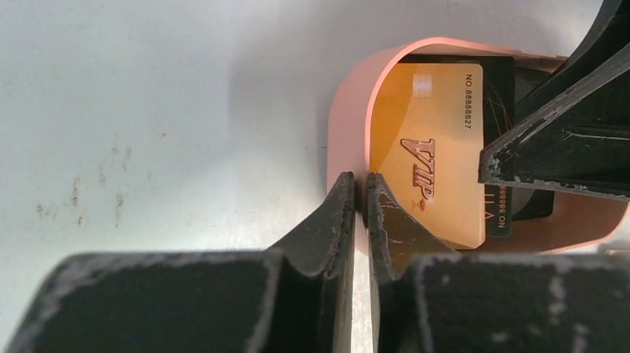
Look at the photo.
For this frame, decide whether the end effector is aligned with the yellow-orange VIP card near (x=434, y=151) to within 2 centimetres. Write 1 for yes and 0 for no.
0
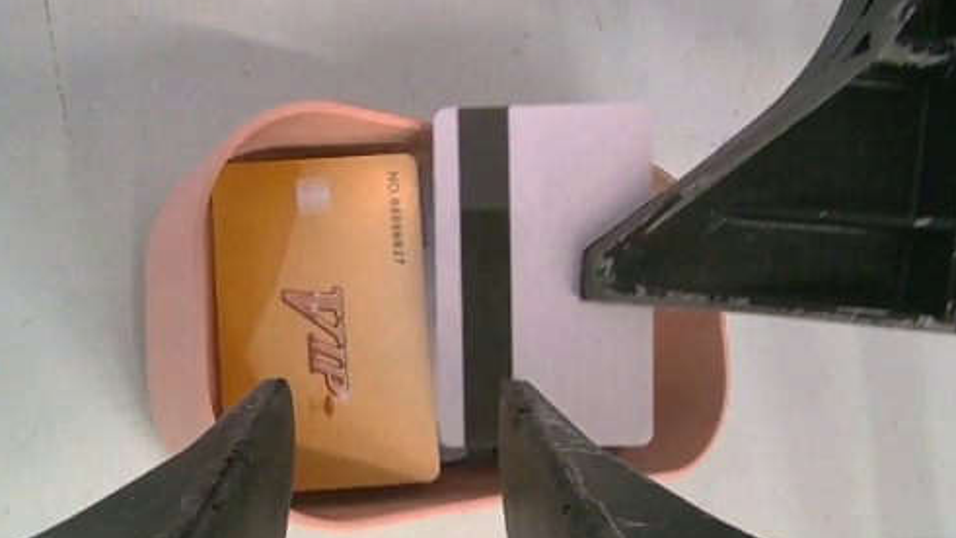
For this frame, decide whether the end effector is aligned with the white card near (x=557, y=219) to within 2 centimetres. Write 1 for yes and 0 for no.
0
